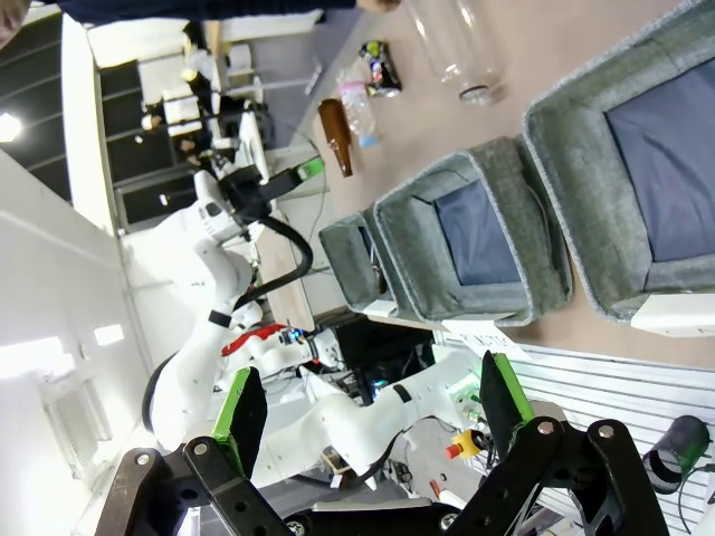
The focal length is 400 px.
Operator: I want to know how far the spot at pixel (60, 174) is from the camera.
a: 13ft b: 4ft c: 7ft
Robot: a
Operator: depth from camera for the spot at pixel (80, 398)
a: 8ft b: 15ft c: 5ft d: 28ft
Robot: a
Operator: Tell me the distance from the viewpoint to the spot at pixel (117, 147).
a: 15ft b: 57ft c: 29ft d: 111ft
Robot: a
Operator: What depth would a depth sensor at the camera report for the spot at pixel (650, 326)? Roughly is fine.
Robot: 1ft.
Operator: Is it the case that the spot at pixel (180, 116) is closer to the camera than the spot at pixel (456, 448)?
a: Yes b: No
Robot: b
